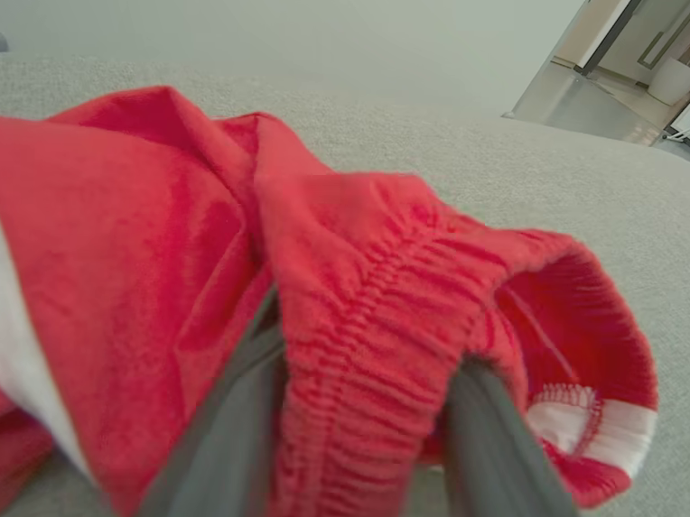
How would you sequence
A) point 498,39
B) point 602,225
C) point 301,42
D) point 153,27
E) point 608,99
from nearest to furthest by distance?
point 602,225, point 153,27, point 301,42, point 498,39, point 608,99

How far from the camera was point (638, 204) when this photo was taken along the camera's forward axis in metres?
0.388

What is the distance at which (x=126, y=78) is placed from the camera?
9.36 inches

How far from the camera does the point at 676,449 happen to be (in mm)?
178

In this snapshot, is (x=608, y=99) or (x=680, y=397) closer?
(x=680, y=397)

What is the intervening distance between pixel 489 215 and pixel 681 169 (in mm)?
508

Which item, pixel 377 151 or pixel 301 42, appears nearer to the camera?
pixel 377 151

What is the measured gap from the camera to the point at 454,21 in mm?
714

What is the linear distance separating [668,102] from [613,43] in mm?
832

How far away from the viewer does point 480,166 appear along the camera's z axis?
1.030 feet

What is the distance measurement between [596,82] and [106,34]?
4235 millimetres

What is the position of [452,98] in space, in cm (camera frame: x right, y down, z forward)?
(20.9, -31.0, 84.7)

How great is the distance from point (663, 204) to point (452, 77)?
1.611ft

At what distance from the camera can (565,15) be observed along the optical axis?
2.720 ft

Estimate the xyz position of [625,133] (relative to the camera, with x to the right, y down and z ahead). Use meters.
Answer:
(1.759, -0.787, 2.743)

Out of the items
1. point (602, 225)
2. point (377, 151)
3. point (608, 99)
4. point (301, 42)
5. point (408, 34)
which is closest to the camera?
point (377, 151)

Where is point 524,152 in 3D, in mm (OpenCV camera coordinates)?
(152, -90, 373)

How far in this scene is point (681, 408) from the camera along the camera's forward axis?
199mm

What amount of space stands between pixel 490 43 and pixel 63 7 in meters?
0.675

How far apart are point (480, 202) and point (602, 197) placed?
16.4 centimetres

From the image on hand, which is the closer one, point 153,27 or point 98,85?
point 98,85

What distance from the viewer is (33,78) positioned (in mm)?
213

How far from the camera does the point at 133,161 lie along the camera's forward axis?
0.441ft
